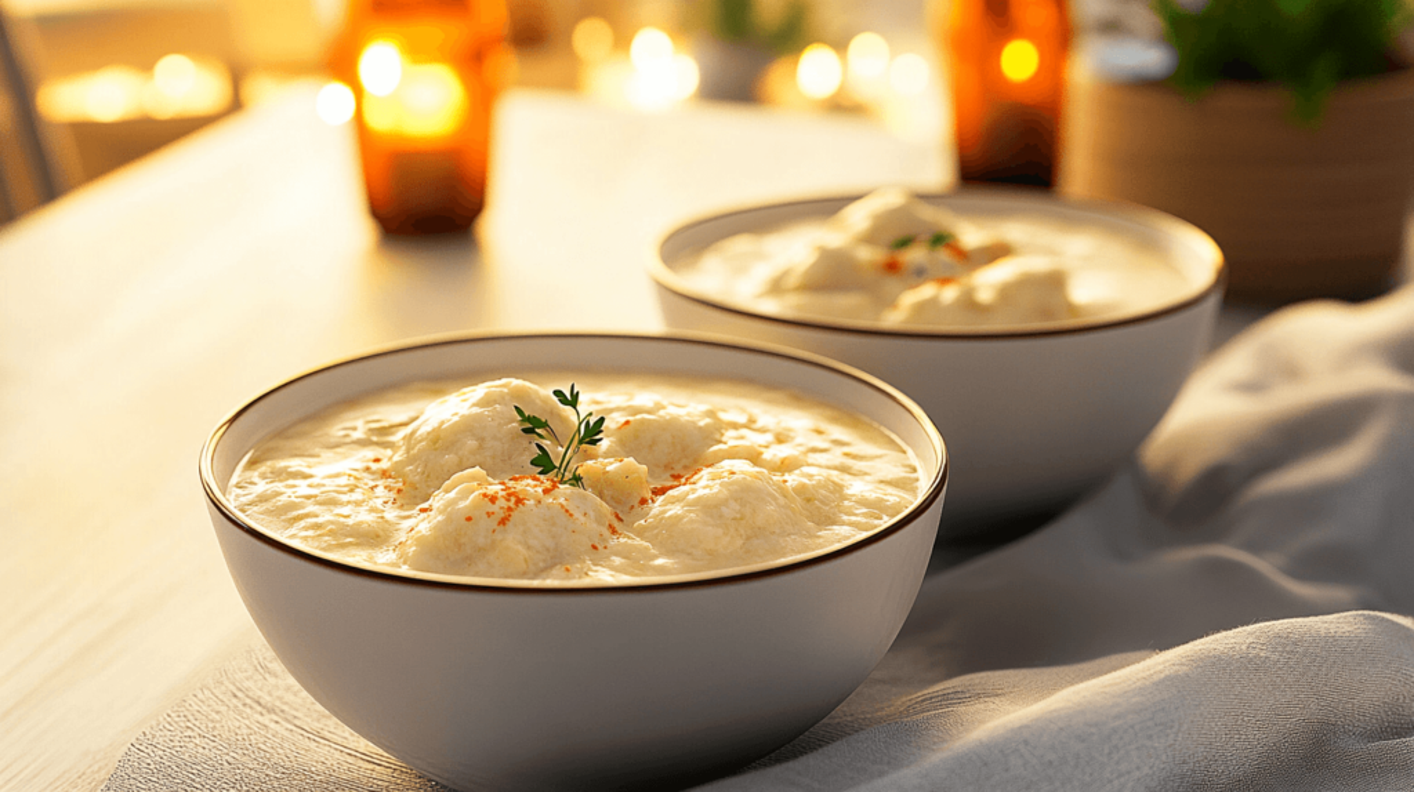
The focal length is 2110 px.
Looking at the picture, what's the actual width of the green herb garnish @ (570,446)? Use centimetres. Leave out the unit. 1.9
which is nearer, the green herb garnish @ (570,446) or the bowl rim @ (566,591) bowl rim
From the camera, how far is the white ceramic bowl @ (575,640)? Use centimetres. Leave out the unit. 42.1
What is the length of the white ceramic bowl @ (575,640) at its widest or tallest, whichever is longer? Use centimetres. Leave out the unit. 13.9
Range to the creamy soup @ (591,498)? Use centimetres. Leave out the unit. 46.3
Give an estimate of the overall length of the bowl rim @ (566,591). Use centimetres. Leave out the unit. 15.5
